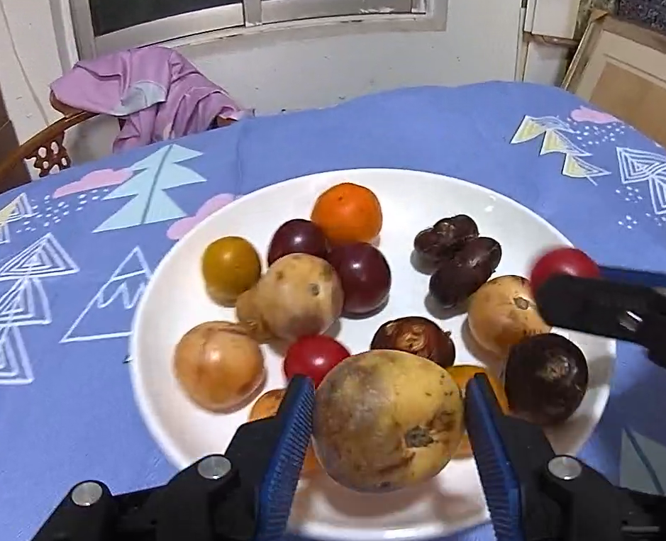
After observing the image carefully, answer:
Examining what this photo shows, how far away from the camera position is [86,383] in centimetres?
23.2

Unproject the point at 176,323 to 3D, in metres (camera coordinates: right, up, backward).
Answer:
(-0.090, -0.030, -0.237)

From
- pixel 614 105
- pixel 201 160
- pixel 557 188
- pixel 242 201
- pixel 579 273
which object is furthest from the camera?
pixel 614 105

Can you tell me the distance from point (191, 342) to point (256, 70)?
118.9 centimetres

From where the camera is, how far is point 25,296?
0.966 feet

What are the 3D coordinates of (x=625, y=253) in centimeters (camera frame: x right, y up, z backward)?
(22.9, 1.5, -28.7)

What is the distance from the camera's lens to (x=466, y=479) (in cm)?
16.6

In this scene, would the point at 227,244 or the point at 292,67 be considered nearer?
the point at 227,244

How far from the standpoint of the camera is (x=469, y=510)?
136 millimetres

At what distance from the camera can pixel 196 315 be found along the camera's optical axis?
24.9 cm

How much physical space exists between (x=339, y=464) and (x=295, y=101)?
130.9 centimetres

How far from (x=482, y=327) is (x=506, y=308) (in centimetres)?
1.5

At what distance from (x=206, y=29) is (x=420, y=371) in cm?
137.9

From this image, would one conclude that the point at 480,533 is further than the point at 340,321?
No

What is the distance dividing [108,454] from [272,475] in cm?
16.9

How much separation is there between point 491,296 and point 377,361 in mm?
110

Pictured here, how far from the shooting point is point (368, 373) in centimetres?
11.6

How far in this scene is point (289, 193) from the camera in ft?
1.024

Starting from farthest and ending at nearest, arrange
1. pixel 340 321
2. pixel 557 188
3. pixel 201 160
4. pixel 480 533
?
pixel 201 160, pixel 557 188, pixel 340 321, pixel 480 533

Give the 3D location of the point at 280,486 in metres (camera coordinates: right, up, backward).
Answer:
(-0.012, -0.044, -0.082)

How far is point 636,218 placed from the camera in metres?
0.321

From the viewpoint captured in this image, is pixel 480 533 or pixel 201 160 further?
pixel 201 160

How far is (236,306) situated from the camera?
234 mm
